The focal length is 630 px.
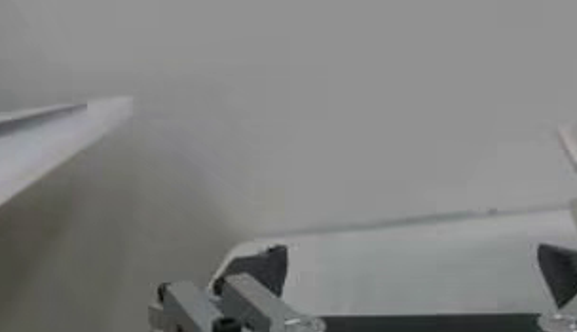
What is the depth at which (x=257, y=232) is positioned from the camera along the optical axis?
818 mm

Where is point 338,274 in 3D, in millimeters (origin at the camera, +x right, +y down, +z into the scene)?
(56, 115, 684)

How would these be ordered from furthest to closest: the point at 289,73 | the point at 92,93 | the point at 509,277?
1. the point at 92,93
2. the point at 289,73
3. the point at 509,277

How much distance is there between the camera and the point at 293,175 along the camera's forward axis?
30.70 inches

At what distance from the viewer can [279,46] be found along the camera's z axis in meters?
0.725

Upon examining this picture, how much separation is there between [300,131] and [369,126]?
83mm

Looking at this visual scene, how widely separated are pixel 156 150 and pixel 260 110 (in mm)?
144

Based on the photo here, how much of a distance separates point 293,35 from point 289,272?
26.7 cm

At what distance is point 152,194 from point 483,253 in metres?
0.417

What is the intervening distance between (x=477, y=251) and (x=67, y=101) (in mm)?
519

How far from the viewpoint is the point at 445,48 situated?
0.686 meters

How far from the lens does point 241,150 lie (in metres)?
0.781

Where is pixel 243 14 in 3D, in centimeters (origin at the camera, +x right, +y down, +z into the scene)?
(-5.0, -17.4, 71.9)

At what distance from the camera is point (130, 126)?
2.622 feet

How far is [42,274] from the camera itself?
0.902 metres

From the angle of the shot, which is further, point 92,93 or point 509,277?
point 92,93

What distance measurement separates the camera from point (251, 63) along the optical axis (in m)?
0.738

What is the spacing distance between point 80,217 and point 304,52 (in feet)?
1.217

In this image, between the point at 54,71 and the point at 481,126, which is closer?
the point at 481,126

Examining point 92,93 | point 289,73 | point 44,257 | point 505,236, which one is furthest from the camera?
point 44,257

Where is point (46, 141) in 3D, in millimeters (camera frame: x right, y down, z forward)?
(-204, -23, 568)

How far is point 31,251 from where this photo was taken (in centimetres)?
89.3

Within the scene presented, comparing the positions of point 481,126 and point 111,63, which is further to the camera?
point 111,63
